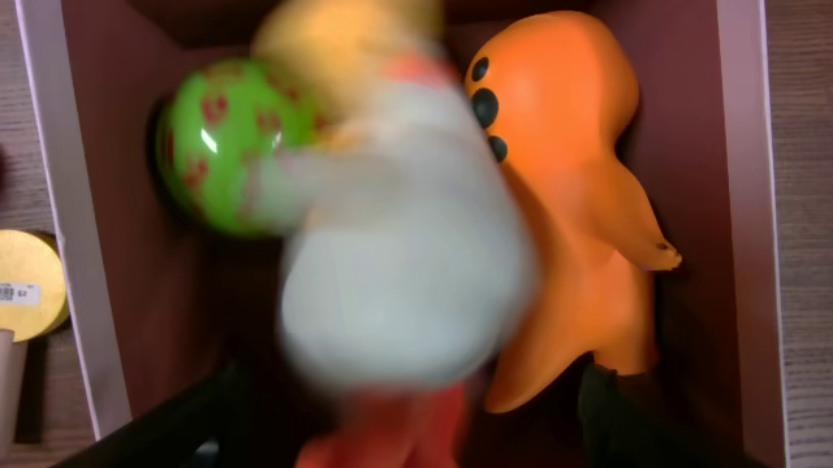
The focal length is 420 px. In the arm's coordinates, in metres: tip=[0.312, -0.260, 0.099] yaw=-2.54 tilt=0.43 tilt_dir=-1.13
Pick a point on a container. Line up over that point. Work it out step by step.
Container: pixel (59, 234)
Where the gripper would land: (409, 356)
Offset right in the picture: about -0.090 m
Offset up in the picture: about 0.033 m
Picture right, in the arm's axes = (cos(yaw), sin(yaw)) = (cos(-2.54), sin(-2.54)) = (-0.824, -0.566)
Picture up, in the arm's axes = (-sin(yaw), cos(yaw)) = (0.566, -0.824)
Move = offset right * picture right + offset up * picture up = -0.090 * (-0.824, -0.566) + 0.033 * (0.566, -0.824) = (0.093, 0.024) m
New position = tip + move = (0.312, -0.260) + (0.093, 0.024) = (0.405, -0.236) m
Length of the move = sqrt(0.093^2 + 0.024^2) = 0.096 m
Already lined up (within 0.02 m)? 0.096 >= 0.02, so no
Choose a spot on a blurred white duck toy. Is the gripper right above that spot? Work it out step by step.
Blurred white duck toy: pixel (391, 260)
Where the gripper would land: (409, 356)
Offset right in the picture: about -0.005 m
Offset up in the picture: about 0.026 m
Picture right, in the arm's axes = (cos(yaw), sin(yaw)) = (cos(-2.54), sin(-2.54)) = (-0.824, -0.566)
Picture up, in the arm's axes = (-sin(yaw), cos(yaw)) = (0.566, -0.824)
Move = offset right * picture right + offset up * picture up = -0.005 * (-0.824, -0.566) + 0.026 * (0.566, -0.824) = (0.019, -0.019) m
New position = tip + move = (0.312, -0.260) + (0.019, -0.019) = (0.331, -0.279) m
Length of the move = sqrt(0.019^2 + (-0.019)^2) = 0.027 m
Lined up (within 0.02 m)? 0.027 >= 0.02, so no
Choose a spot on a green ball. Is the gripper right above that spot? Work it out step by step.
Green ball: pixel (208, 163)
Where the gripper would land: (409, 356)
Offset right in the picture: about -0.061 m
Offset up in the picture: about 0.054 m
Picture right, in the arm's axes = (cos(yaw), sin(yaw)) = (cos(-2.54), sin(-2.54)) = (-0.824, -0.566)
Picture up, in the arm's axes = (-sin(yaw), cos(yaw)) = (0.566, -0.824)
Move = offset right * picture right + offset up * picture up = -0.061 * (-0.824, -0.566) + 0.054 * (0.566, -0.824) = (0.081, -0.010) m
New position = tip + move = (0.312, -0.260) + (0.081, -0.010) = (0.393, -0.270) m
Length of the move = sqrt(0.081^2 + (-0.010)^2) = 0.082 m
Lined up (within 0.02 m)? 0.082 >= 0.02, so no
